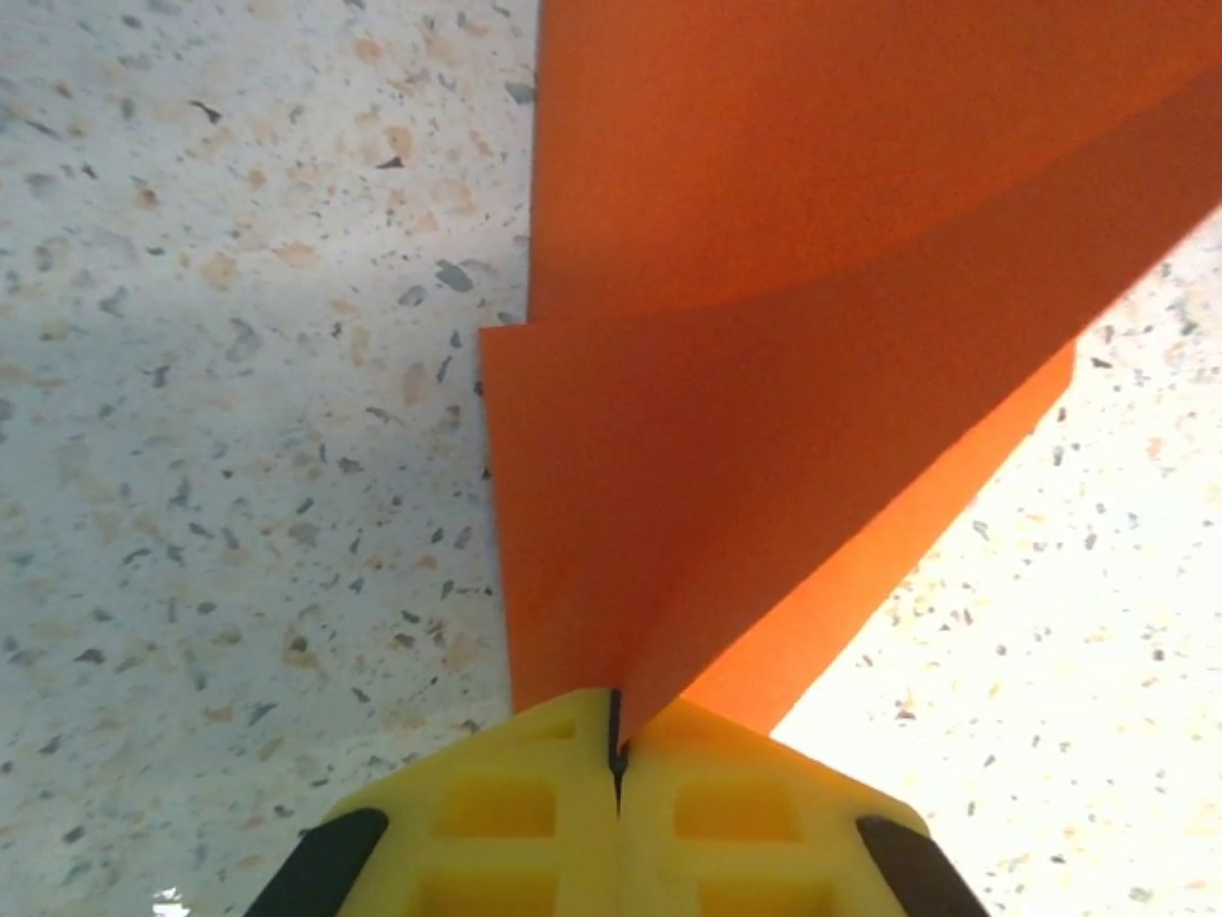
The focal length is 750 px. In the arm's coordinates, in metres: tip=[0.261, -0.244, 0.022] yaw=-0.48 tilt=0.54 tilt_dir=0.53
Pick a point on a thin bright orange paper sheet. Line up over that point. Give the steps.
Thin bright orange paper sheet: at (833, 230)
Where the gripper would land: (594, 697)
Error right in the picture ≈ 0.029 m
Error up in the picture ≈ 0.064 m
Picture right, in the arm's axes = (cos(yaw), sin(yaw)) = (cos(-0.48), sin(-0.48)) = (0.887, -0.462)
Picture up, in the arm's axes = (-sin(yaw), cos(yaw)) = (0.462, 0.887)
Move = error right · picture right + error up · picture up = 0.029 · (0.887, -0.462) + 0.064 · (0.462, 0.887) = (0.055, 0.043) m
New position = tip + move = (0.261, -0.244) + (0.055, 0.043) = (0.316, -0.201) m
Distance to move = √(0.055² + 0.043²) = 0.070 m
Already lined up (within 0.02 m)? 0.070 ≥ 0.02, so no
